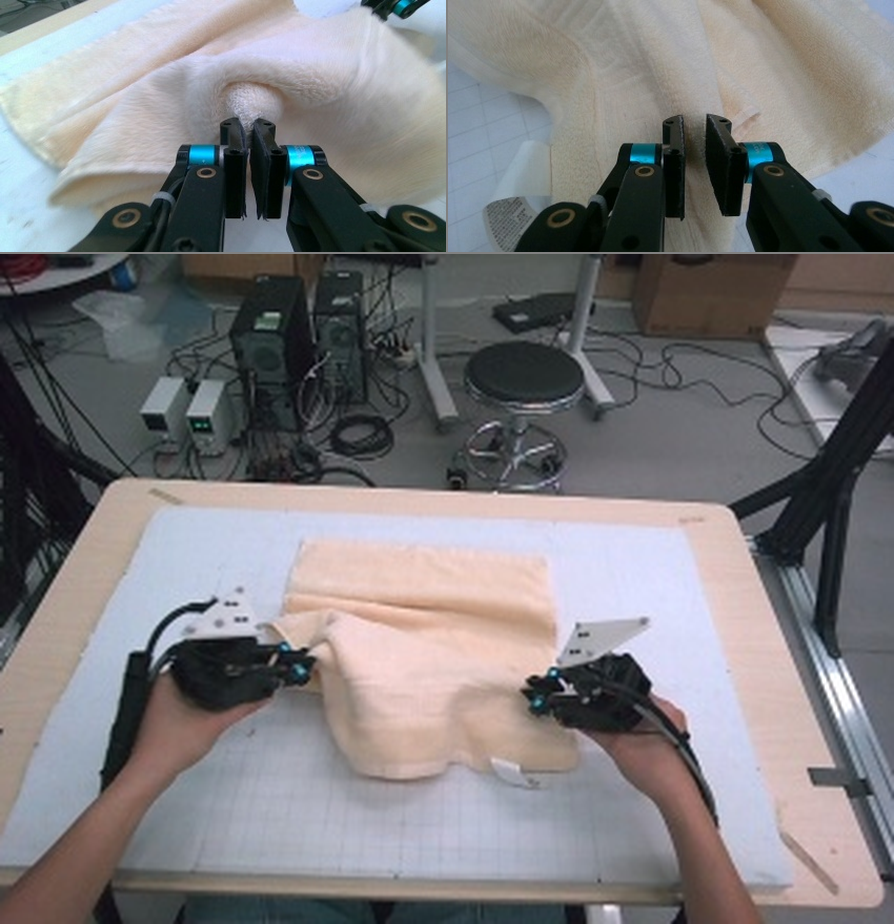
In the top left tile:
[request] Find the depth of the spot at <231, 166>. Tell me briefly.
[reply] I'd say 8.2 centimeters.
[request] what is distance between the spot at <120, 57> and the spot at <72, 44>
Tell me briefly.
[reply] Roughly 7.1 centimeters.
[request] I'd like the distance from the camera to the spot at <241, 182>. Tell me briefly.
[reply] Roughly 8.4 centimeters from the viewpoint.
